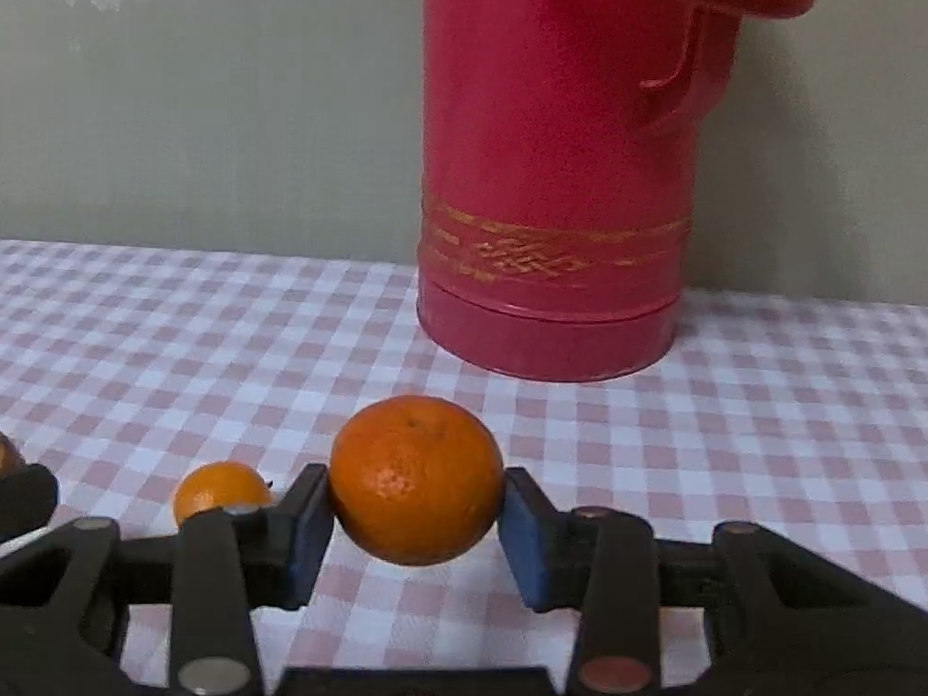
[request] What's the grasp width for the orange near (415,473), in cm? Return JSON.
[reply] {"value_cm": 3.4}
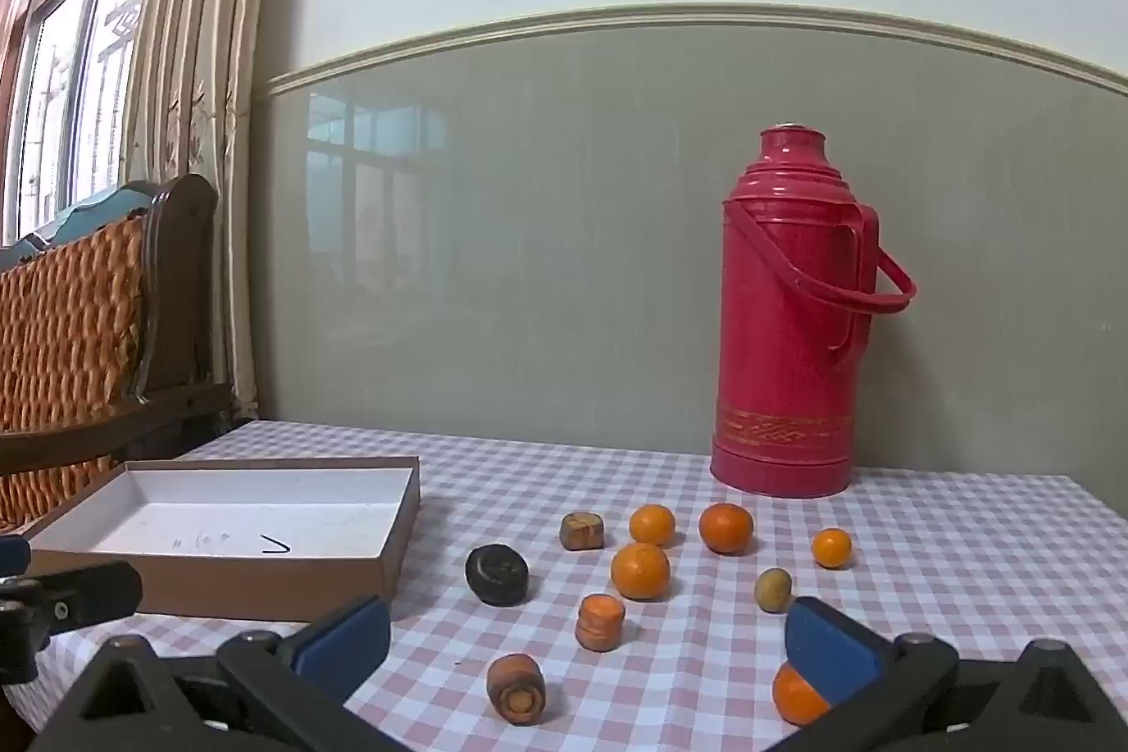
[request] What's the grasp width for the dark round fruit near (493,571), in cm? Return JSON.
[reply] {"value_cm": 4.0}
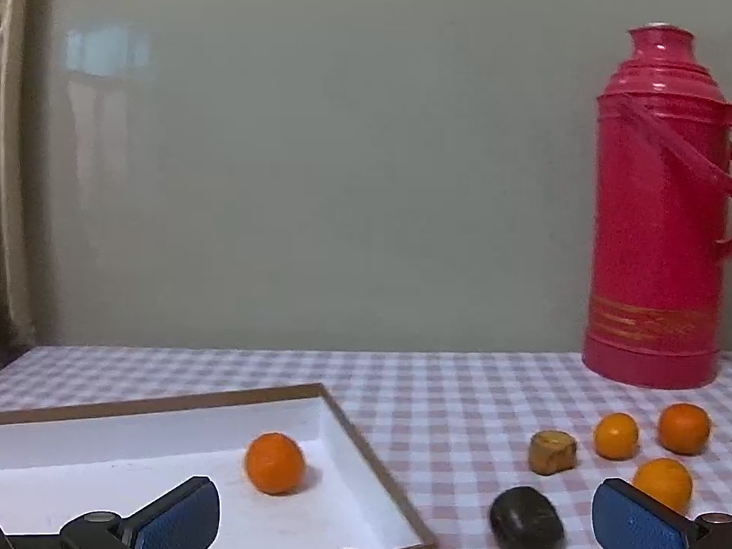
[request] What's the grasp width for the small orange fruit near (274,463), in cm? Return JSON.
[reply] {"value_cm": 3.8}
